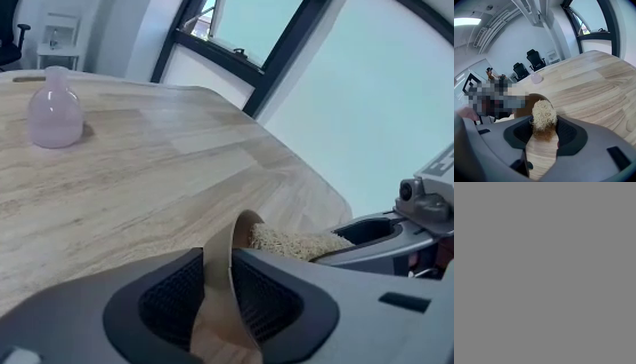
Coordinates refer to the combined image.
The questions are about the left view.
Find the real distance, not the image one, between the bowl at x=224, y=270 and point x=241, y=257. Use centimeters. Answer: Approximately 1.6 centimeters.
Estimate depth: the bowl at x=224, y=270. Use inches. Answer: Close to 4.1 inches.
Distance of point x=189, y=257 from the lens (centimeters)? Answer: It's roughly 9.8 centimeters from the lens.
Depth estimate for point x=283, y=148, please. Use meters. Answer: Point x=283, y=148 sits about 0.635 meters away.
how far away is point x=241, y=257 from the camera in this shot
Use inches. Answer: About 3.9 inches.
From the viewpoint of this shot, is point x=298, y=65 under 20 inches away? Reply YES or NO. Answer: NO
